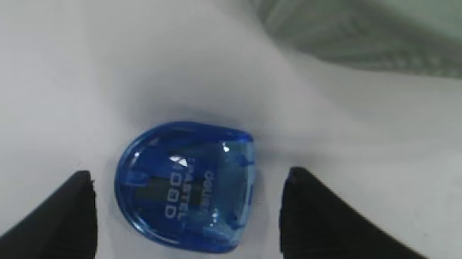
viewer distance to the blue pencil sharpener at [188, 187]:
0.12 m
